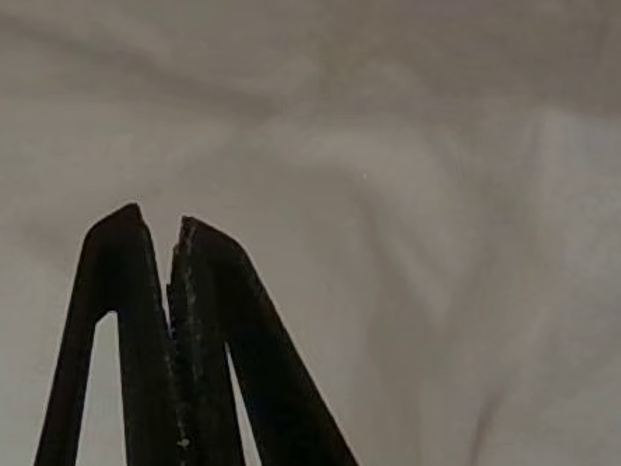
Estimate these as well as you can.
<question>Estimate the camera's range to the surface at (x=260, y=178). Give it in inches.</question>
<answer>Roughly 19.9in from the viewpoint.</answer>
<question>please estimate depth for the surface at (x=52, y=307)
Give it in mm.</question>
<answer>Somewhere near 402mm.</answer>
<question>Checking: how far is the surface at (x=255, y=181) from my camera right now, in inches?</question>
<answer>About 19.7in from the camera.</answer>
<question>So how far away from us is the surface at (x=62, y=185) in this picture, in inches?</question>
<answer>The surface at (x=62, y=185) sits about 17.1in away.</answer>
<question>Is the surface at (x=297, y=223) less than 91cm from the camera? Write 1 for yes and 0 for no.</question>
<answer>1</answer>
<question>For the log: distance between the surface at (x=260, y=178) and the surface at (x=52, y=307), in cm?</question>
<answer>Just about 15.0cm.</answer>
